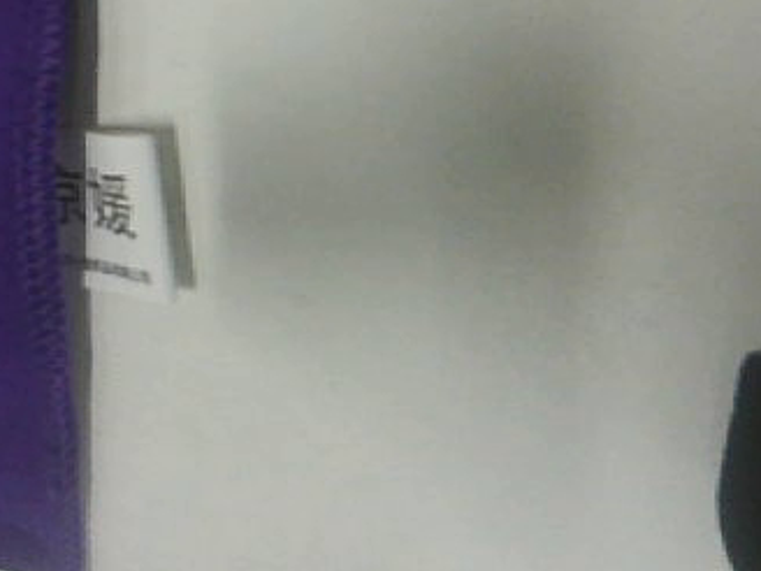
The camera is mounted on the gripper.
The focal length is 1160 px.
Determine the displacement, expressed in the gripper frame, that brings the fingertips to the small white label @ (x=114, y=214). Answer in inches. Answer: 0.9 inches left, 0.4 inches up, 1.5 inches forward
